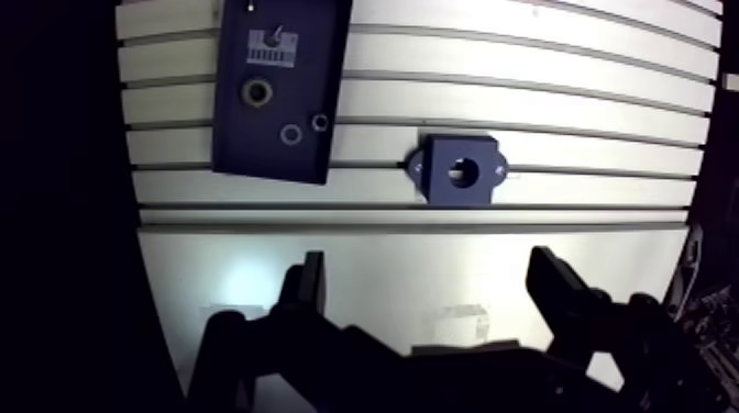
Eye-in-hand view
Question: Am I right that the housing is wider than 4 cm?
a) No
b) Yes
Answer: b) Yes

